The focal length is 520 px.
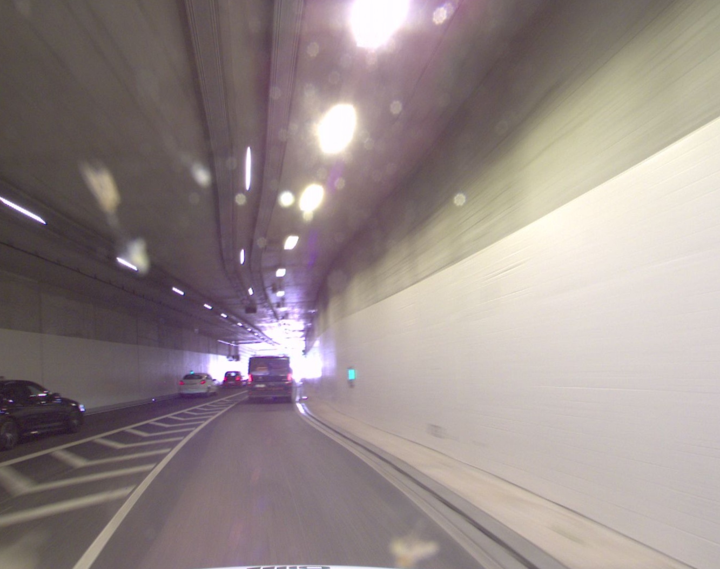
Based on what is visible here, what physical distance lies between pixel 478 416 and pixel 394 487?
1.80 m

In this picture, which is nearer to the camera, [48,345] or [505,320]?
[505,320]

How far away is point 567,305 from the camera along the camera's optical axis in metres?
5.56

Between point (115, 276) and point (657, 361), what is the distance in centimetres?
1741

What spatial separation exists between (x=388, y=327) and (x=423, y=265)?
2517 mm

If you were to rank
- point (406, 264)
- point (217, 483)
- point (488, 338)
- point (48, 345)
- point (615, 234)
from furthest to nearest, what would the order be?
point (48, 345) > point (406, 264) > point (488, 338) > point (217, 483) > point (615, 234)

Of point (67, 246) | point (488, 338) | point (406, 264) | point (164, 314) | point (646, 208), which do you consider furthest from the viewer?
point (164, 314)

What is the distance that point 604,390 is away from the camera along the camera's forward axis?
16.2ft

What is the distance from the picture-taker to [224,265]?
17199 mm

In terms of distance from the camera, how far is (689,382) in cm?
405

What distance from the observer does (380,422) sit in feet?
41.0

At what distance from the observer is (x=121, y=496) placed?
5.80 meters

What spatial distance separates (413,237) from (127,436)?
26.1ft

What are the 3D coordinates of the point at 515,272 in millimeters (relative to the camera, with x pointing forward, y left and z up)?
(6619, -1784, 106)

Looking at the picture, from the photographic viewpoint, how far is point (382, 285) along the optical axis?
40.6 feet

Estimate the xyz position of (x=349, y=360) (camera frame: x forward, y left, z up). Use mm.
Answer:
(15834, 351, -2282)

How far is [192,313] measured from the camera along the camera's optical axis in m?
30.3

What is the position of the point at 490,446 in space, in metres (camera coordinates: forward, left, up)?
(7.19, -1.74, -2.17)

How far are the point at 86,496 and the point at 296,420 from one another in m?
9.75

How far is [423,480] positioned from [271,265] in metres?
12.4

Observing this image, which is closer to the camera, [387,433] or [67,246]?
[387,433]

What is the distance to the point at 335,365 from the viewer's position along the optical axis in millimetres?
18064

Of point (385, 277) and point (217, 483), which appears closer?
point (217, 483)
